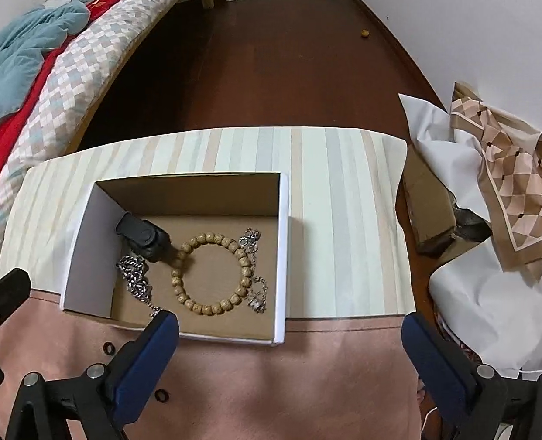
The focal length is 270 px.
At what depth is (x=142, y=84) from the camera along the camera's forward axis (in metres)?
1.107

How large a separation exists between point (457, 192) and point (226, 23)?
1612mm

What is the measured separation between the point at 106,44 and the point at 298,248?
0.742 metres

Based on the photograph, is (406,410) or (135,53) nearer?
(406,410)

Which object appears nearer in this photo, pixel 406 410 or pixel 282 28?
pixel 406 410

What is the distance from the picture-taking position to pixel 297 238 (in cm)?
25.0

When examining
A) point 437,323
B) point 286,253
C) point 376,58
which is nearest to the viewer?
point 286,253

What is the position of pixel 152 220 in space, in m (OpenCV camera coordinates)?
(-0.125, 0.000, 0.266)

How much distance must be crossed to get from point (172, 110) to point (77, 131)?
1.973 feet

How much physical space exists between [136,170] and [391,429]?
0.388 m

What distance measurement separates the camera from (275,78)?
1.037 m

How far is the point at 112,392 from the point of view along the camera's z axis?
5.5 cm

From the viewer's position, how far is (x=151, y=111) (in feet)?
3.288

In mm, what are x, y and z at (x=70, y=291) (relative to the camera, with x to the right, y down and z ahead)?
(-169, 55, 174)

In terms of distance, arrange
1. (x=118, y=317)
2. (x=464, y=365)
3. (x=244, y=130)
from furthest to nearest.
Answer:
(x=244, y=130), (x=118, y=317), (x=464, y=365)

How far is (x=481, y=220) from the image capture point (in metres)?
0.497

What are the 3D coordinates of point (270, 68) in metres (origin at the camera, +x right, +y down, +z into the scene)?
(-0.011, -0.685, 1.076)

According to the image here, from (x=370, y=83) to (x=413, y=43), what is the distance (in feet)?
1.137

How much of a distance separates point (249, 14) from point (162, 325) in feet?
6.357

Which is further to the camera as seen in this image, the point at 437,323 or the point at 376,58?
the point at 376,58

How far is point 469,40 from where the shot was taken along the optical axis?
556mm

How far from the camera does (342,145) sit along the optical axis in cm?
29.5

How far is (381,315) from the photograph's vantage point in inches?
8.39
